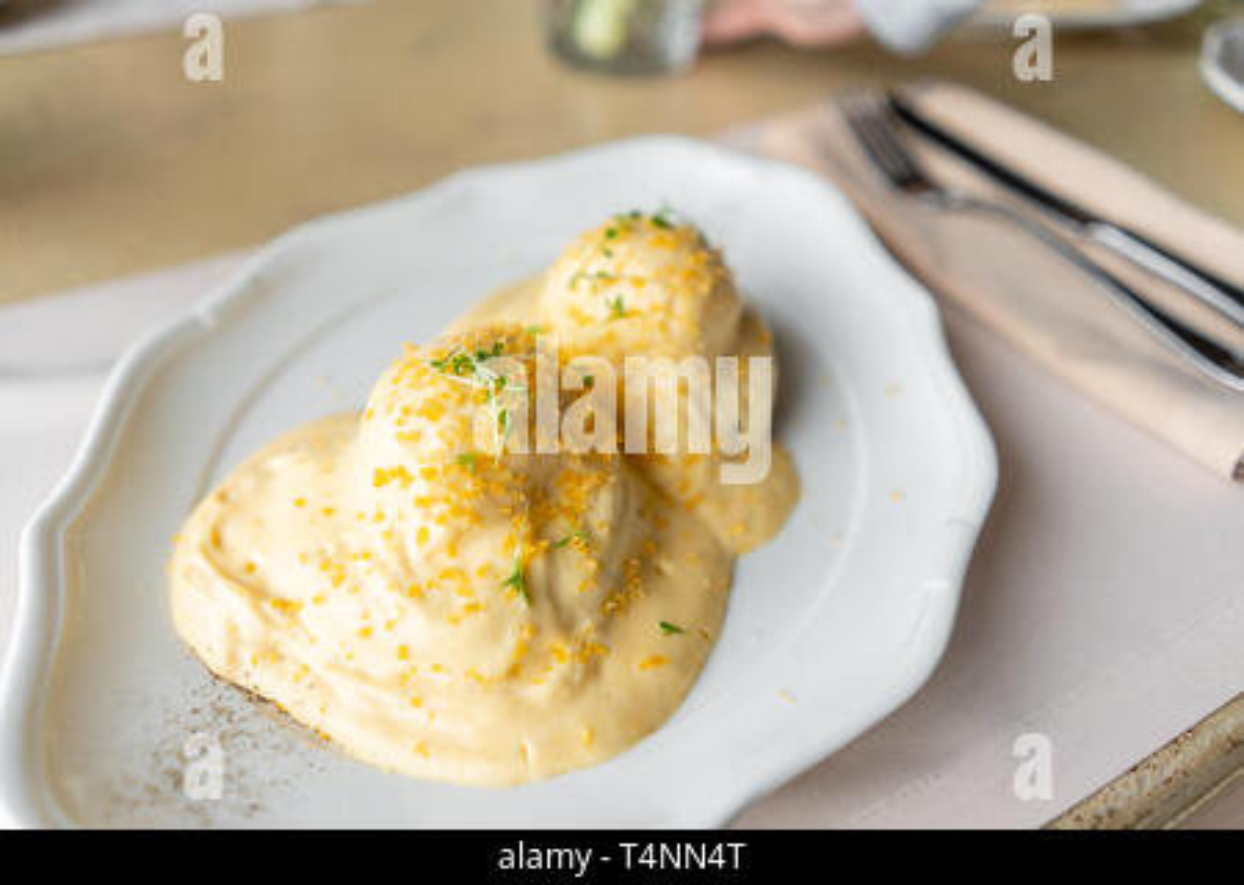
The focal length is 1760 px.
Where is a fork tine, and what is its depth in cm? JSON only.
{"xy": [883, 139], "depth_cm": 65.3}
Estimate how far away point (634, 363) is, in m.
0.52
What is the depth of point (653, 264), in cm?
52.4
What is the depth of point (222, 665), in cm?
45.9
